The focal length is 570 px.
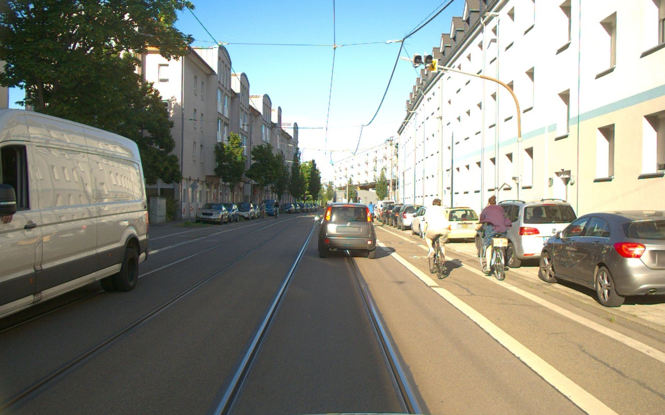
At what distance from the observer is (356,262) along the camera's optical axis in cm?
1468

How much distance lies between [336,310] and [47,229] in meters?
3.87

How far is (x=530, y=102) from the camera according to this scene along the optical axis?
23627 millimetres

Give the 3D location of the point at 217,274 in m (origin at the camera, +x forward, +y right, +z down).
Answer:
(12.28, -2.48, 1.38)

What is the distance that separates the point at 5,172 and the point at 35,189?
55 cm

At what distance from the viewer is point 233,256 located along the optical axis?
53.4ft

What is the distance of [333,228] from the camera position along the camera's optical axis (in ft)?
51.0

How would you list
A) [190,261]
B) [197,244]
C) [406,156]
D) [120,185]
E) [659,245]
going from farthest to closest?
[406,156], [197,244], [190,261], [120,185], [659,245]

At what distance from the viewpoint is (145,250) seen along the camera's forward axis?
415 inches

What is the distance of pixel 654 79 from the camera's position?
14222 millimetres

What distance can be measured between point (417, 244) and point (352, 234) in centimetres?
740

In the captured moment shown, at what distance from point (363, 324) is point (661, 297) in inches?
220

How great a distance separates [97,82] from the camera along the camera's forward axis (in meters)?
17.8

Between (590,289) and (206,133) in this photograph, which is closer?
(590,289)

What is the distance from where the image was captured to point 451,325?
24.2ft

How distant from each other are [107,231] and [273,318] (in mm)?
2946

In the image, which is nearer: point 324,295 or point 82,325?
point 82,325

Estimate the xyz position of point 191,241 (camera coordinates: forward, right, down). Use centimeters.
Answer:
(2186, -541, 126)

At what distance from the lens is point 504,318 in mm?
7981

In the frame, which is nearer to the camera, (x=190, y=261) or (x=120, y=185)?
(x=120, y=185)

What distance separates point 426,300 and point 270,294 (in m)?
2.61

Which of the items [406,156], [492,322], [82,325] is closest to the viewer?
[82,325]

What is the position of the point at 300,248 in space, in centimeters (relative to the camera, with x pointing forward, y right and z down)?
(1925, -110, 132)
